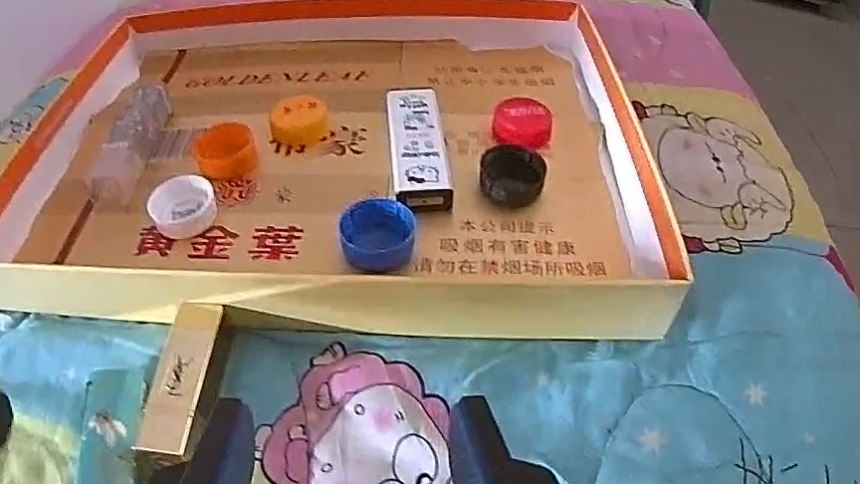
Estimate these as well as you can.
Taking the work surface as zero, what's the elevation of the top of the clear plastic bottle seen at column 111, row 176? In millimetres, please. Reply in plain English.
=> Its top is 24 millimeters up.
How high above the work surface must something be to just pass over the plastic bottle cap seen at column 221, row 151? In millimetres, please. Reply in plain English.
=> It reaches 15 millimeters.
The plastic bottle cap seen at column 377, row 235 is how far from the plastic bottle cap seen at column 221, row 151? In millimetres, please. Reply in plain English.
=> 98 millimeters or so.
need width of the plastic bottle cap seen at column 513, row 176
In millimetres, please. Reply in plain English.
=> About 29 millimeters, judging by the image.
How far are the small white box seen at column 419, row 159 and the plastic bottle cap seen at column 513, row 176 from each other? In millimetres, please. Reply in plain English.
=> The distance is about 42 millimeters.
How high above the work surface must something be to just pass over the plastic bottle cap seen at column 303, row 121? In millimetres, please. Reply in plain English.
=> It reaches 17 millimeters.
